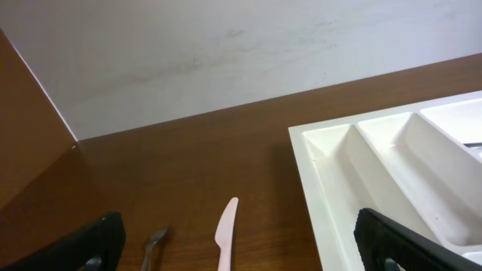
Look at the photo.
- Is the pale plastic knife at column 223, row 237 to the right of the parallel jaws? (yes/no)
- no
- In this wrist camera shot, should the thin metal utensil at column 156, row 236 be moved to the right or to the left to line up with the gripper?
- right
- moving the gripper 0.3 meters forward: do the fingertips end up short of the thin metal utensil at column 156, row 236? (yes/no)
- no
